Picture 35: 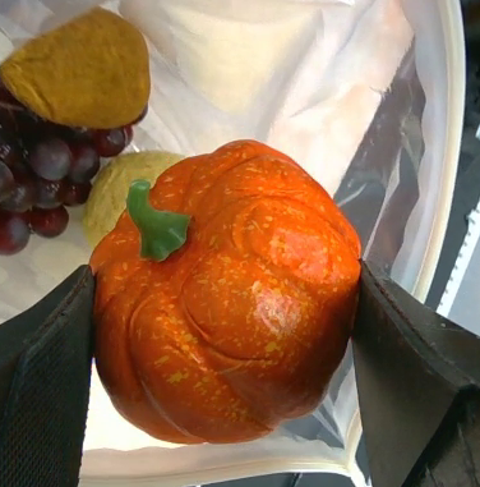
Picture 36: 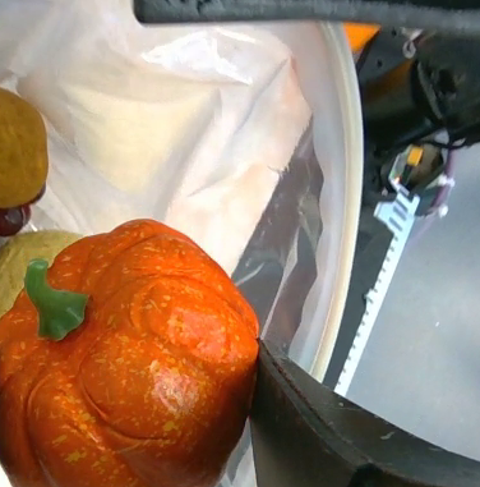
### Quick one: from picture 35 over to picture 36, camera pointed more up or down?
up

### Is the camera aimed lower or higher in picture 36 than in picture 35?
higher

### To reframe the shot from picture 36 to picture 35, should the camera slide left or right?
left

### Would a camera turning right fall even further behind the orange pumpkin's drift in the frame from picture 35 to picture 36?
yes

